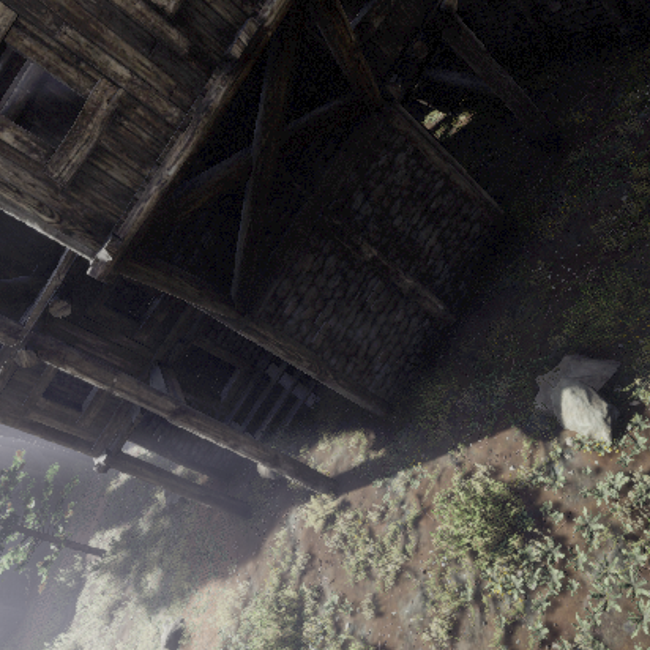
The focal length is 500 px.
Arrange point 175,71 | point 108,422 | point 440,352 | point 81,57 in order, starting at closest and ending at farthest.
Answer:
point 81,57 < point 175,71 < point 440,352 < point 108,422

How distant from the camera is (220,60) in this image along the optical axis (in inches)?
255

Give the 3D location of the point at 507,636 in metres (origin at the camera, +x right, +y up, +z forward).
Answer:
(2.65, -4.51, 7.06)

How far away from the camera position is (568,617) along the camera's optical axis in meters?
6.49

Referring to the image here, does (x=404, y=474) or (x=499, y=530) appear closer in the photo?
(x=499, y=530)

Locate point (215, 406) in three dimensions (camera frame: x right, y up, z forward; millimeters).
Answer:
(-3252, -2466, 15311)

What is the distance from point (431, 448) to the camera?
10131 mm

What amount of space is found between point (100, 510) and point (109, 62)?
22712 millimetres

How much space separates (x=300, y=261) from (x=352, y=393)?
322cm

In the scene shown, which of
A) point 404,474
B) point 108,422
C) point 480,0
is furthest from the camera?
point 480,0

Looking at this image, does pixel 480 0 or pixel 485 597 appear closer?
pixel 485 597

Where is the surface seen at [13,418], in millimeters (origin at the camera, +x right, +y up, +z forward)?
(-6670, -2041, 11189)

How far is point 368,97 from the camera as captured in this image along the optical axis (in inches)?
358

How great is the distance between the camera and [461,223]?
1100 centimetres

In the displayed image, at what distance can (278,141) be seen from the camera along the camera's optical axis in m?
7.83

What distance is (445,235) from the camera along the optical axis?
1097cm

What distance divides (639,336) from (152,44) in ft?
26.1

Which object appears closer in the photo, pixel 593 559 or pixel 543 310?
pixel 593 559

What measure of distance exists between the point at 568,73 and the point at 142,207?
1180 cm

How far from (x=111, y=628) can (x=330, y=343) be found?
13.4m

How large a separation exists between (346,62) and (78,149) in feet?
14.5

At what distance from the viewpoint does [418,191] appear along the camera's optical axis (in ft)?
34.0

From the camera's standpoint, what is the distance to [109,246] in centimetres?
624
